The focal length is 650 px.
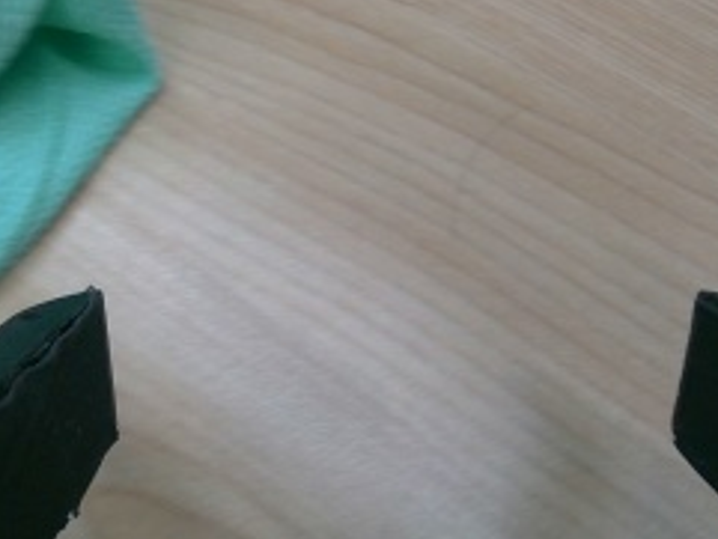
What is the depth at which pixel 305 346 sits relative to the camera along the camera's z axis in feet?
0.410

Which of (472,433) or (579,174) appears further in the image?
(579,174)

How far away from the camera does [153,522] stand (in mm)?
110

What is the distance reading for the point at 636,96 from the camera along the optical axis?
15.6 centimetres

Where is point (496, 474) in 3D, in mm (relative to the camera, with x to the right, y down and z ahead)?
(25, 37, 117)

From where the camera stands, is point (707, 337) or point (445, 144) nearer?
point (707, 337)

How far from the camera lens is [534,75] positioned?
6.19 inches

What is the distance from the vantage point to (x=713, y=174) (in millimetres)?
148

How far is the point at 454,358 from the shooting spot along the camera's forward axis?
126 mm

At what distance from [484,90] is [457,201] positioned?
3.2 cm

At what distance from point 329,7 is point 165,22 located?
0.041 metres

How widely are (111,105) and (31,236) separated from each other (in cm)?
3.4

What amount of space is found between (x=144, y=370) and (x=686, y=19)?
0.157 m

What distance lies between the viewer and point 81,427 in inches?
3.24

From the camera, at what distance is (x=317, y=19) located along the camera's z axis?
161mm

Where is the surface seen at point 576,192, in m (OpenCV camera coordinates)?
(0.048, -0.017, 0.144)

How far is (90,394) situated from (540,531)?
0.079 metres

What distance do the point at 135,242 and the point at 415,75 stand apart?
2.98 inches

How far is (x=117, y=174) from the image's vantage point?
13.9cm

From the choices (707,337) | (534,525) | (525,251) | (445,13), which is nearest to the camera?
(707,337)

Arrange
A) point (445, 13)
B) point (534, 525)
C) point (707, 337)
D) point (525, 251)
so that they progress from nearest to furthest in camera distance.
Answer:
point (707, 337)
point (534, 525)
point (525, 251)
point (445, 13)

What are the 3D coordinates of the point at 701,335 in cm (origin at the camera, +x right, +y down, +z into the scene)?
(4.6, 0.9, 8.9)
